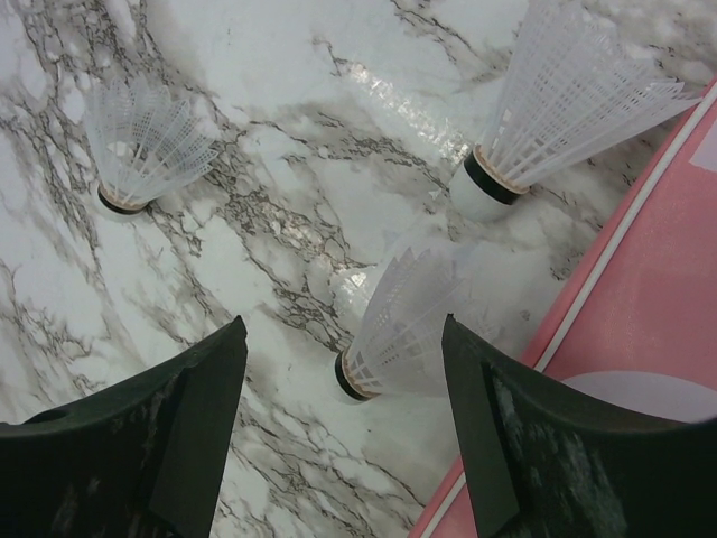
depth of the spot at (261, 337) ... 247 millimeters
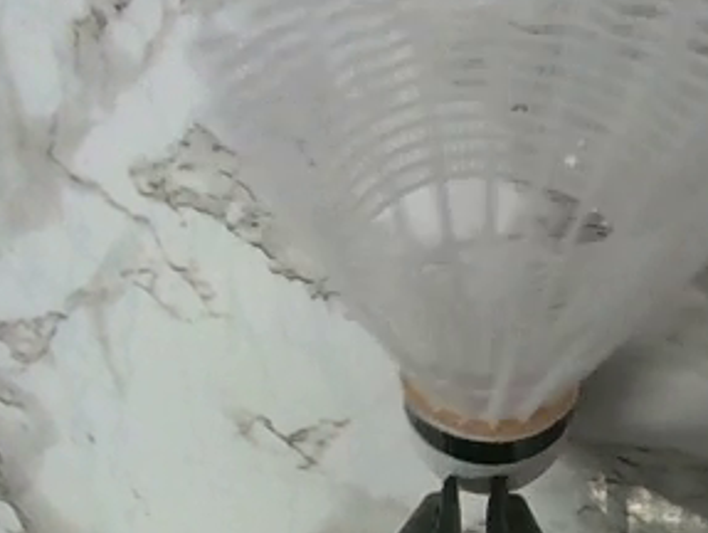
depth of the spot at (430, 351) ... 133 millimeters
